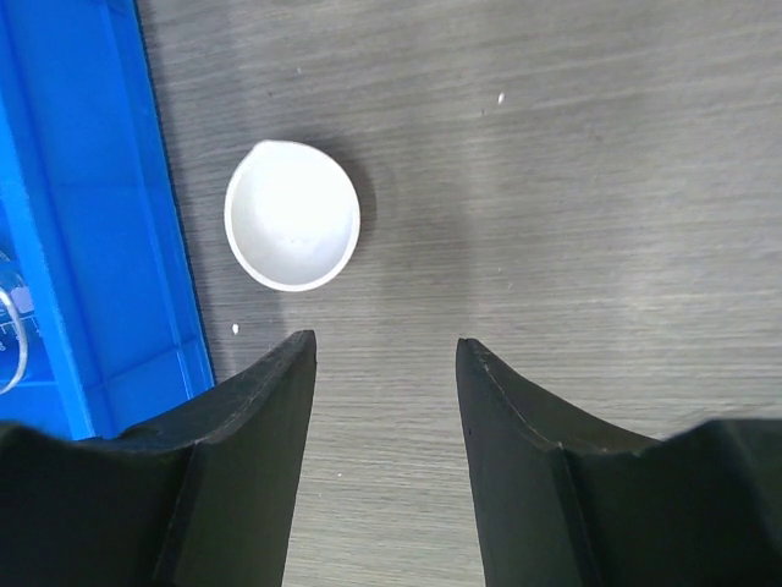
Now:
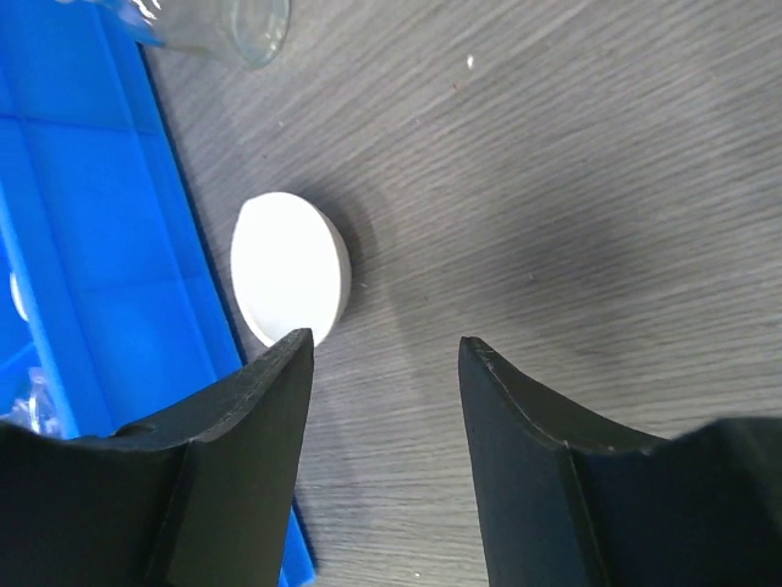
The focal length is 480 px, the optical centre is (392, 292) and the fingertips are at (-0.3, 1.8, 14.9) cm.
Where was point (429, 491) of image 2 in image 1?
[370, 411]
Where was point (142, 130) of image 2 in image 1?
[114, 7]
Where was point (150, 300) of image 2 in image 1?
[119, 206]
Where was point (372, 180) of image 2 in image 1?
[385, 157]
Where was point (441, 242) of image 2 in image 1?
[435, 226]
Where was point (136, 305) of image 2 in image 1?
[106, 210]
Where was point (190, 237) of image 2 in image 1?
[153, 145]
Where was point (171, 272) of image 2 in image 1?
[135, 180]
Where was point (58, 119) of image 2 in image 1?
out of view
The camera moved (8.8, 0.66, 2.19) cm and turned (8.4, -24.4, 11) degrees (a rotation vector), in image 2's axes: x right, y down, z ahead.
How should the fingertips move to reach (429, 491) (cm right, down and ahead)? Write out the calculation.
In image 1: (370, 411)
Lens distortion: small
Corrected for the turn = (370, 411) rotated by (-8.4, 24.4, -11) degrees = (623, 485)
Disparity in x = 623 − 429 = 194 px
Pixels from centre = 623 − 392 = 231 px
Depth = (focal length × move right − pixels from centre × move ahead) / disparity = (480 × 8.8 − 231 × 2.19) / 194 = (4224 − 505.89) / 194 = 3718.11 / 194 = 19.2 cm
Right of the camera = (x − centre x) × depth / focal length = (429 − 392) × 19.2 / 480 = 1.5 cm
Down from the camera = (y − centre y) × depth / focal length = (491 − 292) × 19.2 / 480 = 8.0 cm
Offset = (right, down, depth) − fingertips = (1.5, 8.0, 19.2) − (-0.3, 1.8, 14.9) = (1.8, 6.2, 4.3) cm
Between the fingers? no
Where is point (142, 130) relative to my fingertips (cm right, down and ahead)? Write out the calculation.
In image 1: (114, 7)
Lens distortion: small
Corrected for the turn = (114, 7) rotated by (-8.4, 24.4, -11) degrees = (320, 156)
Disparity in x = 320 − 142 = 178 px
Pixels from centre = 320 − 392 = -72 px
Depth = (focal length × move right − pixels from centre × move ahead) / disparity = (480 × 8.8 − (-72) × 2.19) / 178 = (4224 − (-157.68)) / 178 = 4381.68 / 178 = 24.6 cm
Right of the camera ≈ -13.0 cm
Down from the camera ≈ -8.4 cm
Offset = (right, down, depth) − fingertips = (-13.0, -8.4, 24.6) − (-0.3, 1.8, 14.9) = (-12.7, -10.2, 9.7) cm
Between the fingers? no
